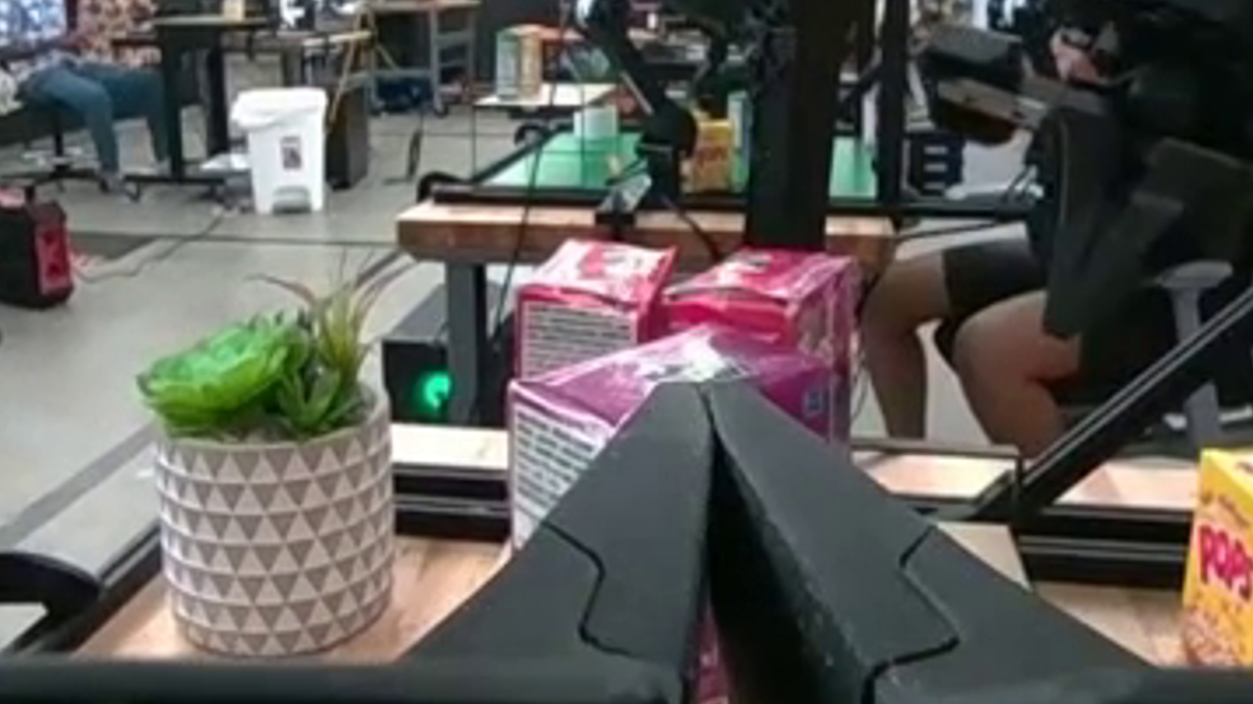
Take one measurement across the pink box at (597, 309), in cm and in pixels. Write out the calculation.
Actual span ≈ 4.5 cm
Edge pixels: (516, 309), (656, 309)
Apparent span = 656 - 516 = 140 px
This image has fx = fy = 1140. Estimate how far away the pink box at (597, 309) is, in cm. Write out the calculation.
Distance = focal length · actual span / apparent span = 1140 · 4.5 / 140 = 36.6 cm
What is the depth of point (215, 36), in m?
5.809
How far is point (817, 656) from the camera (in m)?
0.068
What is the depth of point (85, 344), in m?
4.119
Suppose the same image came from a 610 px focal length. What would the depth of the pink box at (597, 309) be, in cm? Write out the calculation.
Distance = focal length · actual span / apparent span = 610 · 4.5 / 140 = 19.6 cm
